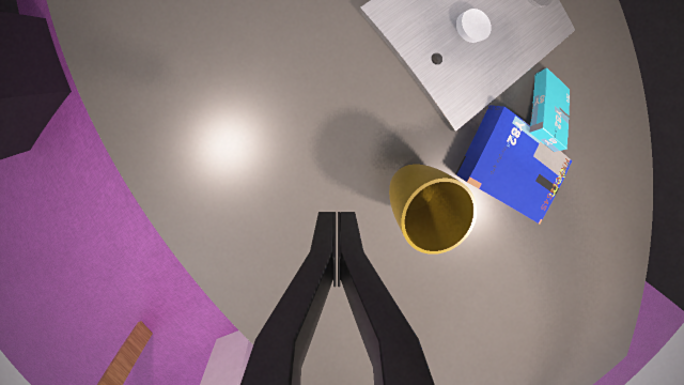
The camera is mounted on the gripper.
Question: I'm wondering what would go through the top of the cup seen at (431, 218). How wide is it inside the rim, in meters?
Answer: 0.06

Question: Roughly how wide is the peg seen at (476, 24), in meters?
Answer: 0.03

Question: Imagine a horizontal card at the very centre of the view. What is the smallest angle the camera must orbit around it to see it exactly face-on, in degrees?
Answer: 18

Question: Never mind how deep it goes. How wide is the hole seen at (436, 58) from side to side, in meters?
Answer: 0.01

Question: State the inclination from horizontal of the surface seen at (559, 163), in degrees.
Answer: 0

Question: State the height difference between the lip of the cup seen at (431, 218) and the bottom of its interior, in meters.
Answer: 0.07

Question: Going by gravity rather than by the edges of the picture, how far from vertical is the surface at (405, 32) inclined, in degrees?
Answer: 90

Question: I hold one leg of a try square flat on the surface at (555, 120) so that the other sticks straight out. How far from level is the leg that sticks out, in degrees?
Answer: 65

